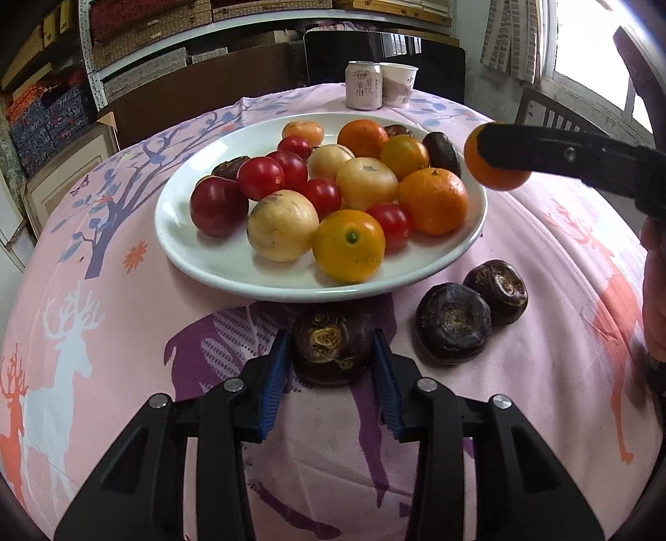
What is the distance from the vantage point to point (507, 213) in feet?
0.612

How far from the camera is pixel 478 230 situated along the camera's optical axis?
0.123 metres

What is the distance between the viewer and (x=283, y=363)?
0.103m

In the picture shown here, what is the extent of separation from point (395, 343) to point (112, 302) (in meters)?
0.205

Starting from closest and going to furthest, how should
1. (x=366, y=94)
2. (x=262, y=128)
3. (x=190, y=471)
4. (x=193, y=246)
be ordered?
(x=190, y=471) < (x=193, y=246) < (x=262, y=128) < (x=366, y=94)

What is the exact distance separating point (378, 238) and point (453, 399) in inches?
3.07

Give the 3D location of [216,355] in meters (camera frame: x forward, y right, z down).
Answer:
(0.123, -0.061, 0.044)

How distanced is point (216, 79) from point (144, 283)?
1.065m

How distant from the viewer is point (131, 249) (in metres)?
0.180

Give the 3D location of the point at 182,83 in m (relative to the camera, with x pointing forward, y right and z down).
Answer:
(0.697, -0.604, -0.784)

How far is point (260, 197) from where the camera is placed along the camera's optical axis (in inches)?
5.57

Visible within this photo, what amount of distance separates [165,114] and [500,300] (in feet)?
3.970

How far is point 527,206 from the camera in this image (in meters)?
0.190

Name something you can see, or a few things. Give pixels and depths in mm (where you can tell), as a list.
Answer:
- bench (125, 333): 130 mm
- plate (200, 266)

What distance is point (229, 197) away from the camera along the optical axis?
14.3cm

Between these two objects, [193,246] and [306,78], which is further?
[306,78]

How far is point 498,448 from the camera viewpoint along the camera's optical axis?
46 mm

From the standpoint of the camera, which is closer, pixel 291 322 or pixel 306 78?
pixel 291 322
